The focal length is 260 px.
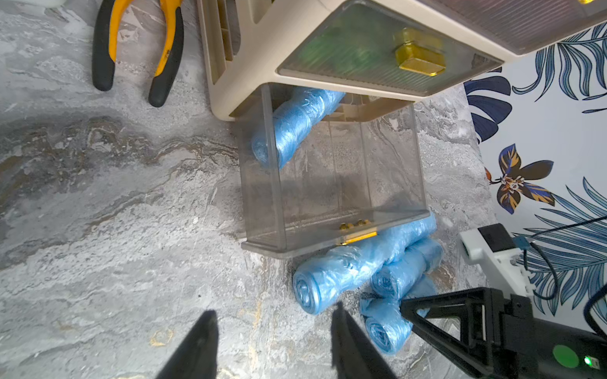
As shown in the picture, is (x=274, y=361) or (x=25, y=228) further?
(x=274, y=361)

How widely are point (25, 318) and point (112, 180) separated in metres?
0.087

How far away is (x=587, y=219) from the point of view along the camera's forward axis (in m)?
0.539

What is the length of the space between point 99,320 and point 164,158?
0.357ft

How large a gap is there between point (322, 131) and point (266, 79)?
5.86 inches

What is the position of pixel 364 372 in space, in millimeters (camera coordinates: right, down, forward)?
(16, 45, 72)

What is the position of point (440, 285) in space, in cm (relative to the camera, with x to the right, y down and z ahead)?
(19.7, 13.0, 40.9)

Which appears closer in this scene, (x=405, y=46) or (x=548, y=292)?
(x=405, y=46)

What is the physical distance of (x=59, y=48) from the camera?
0.522ft

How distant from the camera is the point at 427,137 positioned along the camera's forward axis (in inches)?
17.98

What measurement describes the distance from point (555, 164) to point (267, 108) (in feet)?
2.120

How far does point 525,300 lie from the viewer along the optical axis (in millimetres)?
277

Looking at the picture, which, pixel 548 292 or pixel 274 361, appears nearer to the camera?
pixel 274 361

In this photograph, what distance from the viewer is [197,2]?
0.220 meters

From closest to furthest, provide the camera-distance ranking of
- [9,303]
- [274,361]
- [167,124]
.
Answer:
1. [9,303]
2. [167,124]
3. [274,361]

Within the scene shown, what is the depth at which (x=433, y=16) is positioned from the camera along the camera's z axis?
129mm

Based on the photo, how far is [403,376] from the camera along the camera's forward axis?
0.328 m

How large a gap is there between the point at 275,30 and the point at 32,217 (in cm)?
17.6

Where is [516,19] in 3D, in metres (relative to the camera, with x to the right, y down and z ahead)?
(0.112, -0.085, 0.147)

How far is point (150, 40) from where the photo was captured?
19.8cm

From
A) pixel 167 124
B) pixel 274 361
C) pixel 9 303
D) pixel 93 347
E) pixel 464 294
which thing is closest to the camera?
pixel 9 303

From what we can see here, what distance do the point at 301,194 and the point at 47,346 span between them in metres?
0.212

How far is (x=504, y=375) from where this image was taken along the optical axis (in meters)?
0.260
